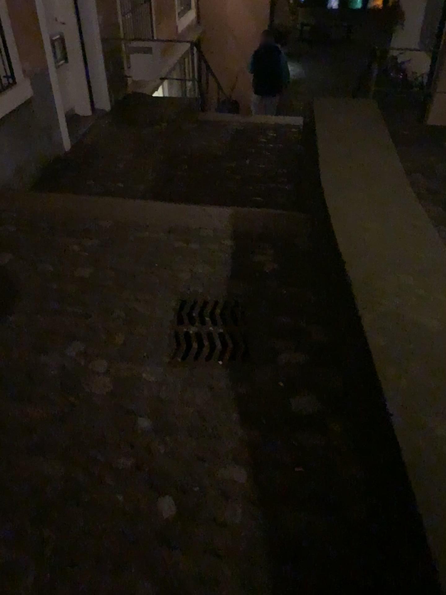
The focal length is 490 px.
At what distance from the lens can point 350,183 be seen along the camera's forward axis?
108 inches

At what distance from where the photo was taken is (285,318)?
2426mm

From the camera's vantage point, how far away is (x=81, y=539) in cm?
155

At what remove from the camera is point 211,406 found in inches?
78.0

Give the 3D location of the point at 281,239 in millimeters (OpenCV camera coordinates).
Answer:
(358, -314, 3000)

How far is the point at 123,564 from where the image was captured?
1477 millimetres

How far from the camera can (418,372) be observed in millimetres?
1644

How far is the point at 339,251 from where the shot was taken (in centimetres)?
232

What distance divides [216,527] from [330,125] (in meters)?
2.86

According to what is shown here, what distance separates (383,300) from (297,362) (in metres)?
0.47

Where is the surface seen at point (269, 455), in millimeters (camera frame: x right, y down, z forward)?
(171, 591, 1779)

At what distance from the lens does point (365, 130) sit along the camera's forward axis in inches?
132

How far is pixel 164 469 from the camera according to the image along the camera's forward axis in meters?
1.74

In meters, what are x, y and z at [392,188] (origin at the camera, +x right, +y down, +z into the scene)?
(0.93, -0.56, 2.69)
